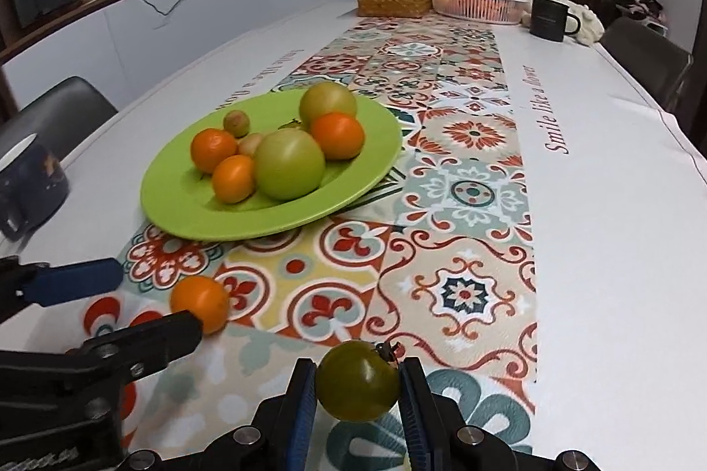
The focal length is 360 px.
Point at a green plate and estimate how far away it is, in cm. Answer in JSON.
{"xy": [176, 198], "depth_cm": 24.6}
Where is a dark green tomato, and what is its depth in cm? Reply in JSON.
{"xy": [356, 386], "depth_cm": 10.2}
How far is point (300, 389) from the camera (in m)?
0.09
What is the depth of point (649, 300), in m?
0.17
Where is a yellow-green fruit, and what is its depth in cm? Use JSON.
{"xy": [328, 96], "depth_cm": 25.7}
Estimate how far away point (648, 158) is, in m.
0.28
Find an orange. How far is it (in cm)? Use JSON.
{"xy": [202, 295], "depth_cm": 16.8}
